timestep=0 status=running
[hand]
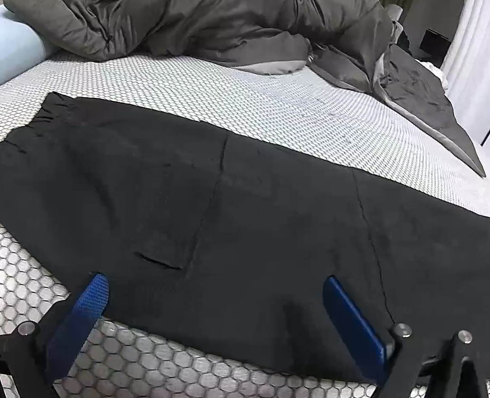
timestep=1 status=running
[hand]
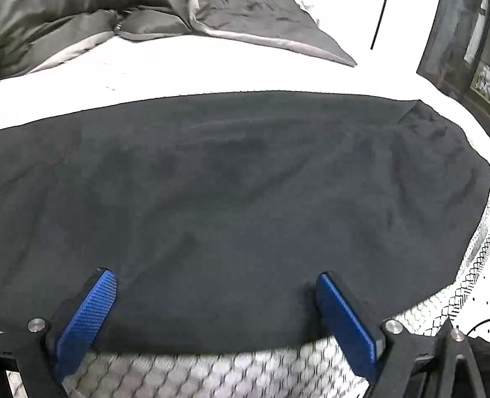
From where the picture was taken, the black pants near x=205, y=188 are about 7.6 inches away.
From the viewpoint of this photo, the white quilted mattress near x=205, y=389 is 4.1 inches away.
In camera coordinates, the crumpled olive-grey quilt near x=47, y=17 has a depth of 13.2 inches.
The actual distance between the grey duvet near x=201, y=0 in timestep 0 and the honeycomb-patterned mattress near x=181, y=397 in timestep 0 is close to 22.6 inches.
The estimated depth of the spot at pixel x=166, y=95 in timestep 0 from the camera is 13.3 inches.
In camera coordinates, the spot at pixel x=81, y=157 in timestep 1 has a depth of 7.5 inches.
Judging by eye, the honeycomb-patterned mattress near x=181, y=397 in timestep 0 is 3.7 inches from the camera.
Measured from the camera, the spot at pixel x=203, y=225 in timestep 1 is 6.7 inches away.
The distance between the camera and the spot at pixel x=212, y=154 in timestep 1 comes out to 8.5 inches.
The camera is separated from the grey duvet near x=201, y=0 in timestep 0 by 15.4 inches.
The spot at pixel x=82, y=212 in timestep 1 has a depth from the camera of 6.2 inches.
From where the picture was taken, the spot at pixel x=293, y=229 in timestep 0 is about 7.5 inches away.
